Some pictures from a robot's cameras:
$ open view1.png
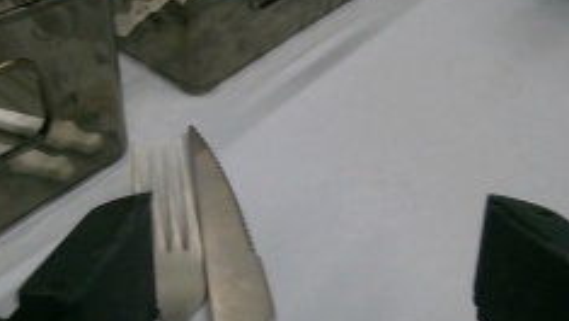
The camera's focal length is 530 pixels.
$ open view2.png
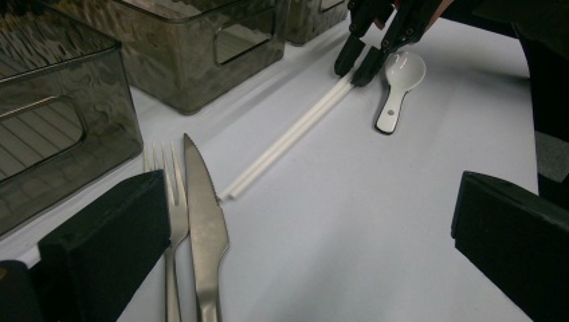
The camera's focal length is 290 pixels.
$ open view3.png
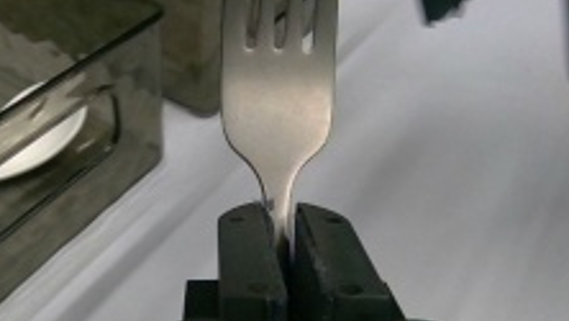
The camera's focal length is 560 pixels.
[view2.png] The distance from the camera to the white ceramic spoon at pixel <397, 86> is 30.2 centimeters.
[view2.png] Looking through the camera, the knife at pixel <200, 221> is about 17.4 centimeters away.
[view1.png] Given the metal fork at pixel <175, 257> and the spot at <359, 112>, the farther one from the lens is the spot at <359, 112>.
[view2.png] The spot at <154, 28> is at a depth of 19.7 centimeters.
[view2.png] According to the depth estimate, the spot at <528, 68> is 39.0 centimeters from the camera.
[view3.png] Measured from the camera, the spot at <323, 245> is 9.1 centimeters away.
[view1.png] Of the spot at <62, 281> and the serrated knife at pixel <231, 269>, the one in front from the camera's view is the spot at <62, 281>.
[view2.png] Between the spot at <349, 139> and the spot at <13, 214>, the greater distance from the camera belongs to the spot at <349, 139>.
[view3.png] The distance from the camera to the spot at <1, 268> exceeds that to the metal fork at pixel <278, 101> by 6.8 centimeters.
